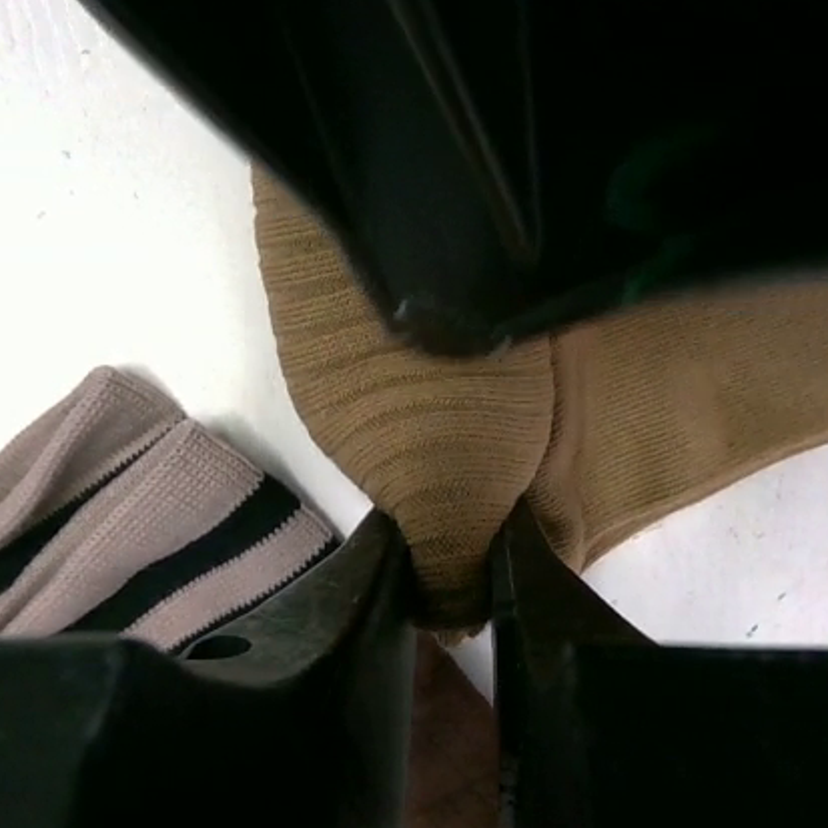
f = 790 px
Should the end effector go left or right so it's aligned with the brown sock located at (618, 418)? Right, no doubt.
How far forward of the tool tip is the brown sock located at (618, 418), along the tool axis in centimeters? Approx. 1.0 cm.
